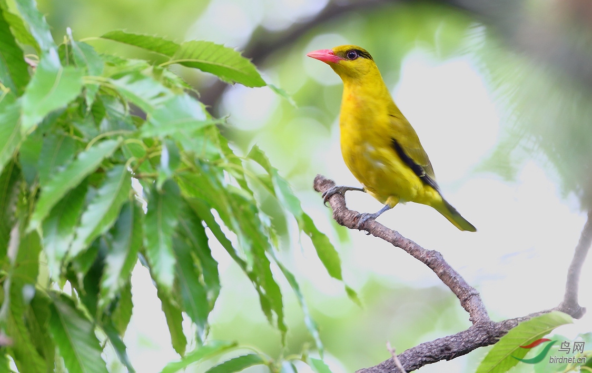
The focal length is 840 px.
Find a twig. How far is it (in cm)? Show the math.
Location: (412, 249)
Endpoints: (314, 183), (490, 319)
Apparent size = sqrt((490 - 314)**2 + (319 - 183)**2) = 222 px
True size ~ 18.8 cm
Distance = focal length * true size / apparent size = 840 * 18.8 / 222 = 71.1 cm
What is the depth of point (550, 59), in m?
0.75
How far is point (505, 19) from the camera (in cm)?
85.7
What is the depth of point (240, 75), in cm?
59.1
